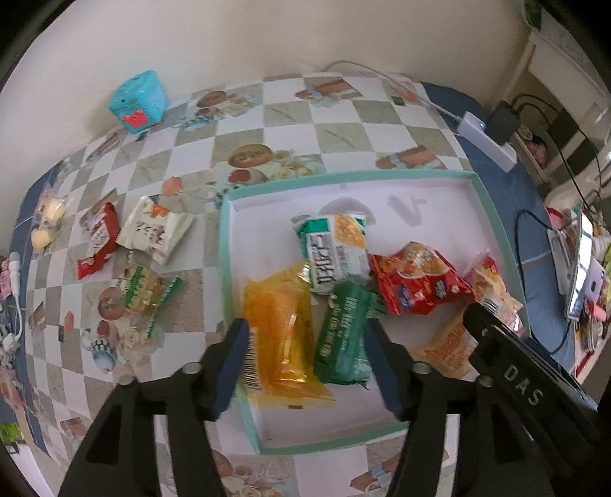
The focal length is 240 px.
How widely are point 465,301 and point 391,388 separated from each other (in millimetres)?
140

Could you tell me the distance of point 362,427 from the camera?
16.5 cm

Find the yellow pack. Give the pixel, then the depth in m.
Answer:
(280, 332), 0.149 m

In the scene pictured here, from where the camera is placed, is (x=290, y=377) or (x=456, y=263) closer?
(x=290, y=377)

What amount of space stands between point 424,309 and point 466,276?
0.053 m

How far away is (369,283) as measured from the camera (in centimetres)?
18.1

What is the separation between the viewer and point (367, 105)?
286mm

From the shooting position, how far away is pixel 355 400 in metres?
0.174

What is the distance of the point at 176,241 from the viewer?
0.208 metres

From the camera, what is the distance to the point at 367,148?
0.256 meters

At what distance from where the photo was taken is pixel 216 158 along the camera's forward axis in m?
0.254

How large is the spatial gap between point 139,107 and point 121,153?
8.5 cm

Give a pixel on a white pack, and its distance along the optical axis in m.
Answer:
(154, 231), 0.205 m

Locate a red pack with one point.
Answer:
(97, 240)

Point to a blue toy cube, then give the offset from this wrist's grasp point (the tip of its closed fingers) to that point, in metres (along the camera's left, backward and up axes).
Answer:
(138, 99), offset (0.252, -0.091, 0.282)

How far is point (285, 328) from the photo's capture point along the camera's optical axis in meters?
0.150

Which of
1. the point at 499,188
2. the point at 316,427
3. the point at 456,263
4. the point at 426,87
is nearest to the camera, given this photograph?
the point at 316,427

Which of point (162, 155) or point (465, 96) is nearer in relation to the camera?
point (162, 155)

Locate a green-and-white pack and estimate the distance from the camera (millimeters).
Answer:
(334, 249), 186 millimeters

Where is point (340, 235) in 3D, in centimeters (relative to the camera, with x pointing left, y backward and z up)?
(-2.9, -18.9, 2.3)

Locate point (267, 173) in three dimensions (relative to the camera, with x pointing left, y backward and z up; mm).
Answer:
(42, -245, 99)

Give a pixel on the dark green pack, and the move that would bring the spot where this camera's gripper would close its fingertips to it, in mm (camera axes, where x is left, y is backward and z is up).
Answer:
[345, 337], offset (-28, -23, -16)

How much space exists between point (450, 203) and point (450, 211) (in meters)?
0.012
